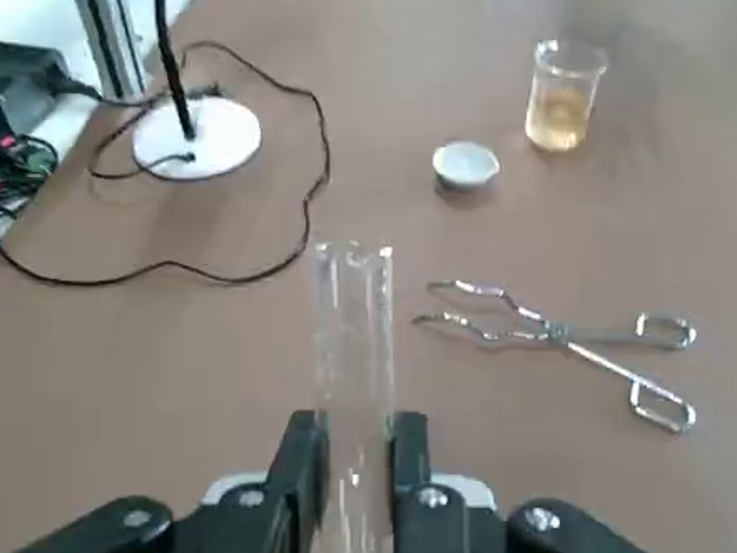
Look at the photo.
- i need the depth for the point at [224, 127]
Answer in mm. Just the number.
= 720
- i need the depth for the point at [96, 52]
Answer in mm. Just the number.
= 750
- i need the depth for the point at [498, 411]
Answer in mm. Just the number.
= 494
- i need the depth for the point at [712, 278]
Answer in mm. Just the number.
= 587
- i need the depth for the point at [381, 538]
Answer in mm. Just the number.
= 149
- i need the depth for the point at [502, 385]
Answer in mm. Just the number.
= 511
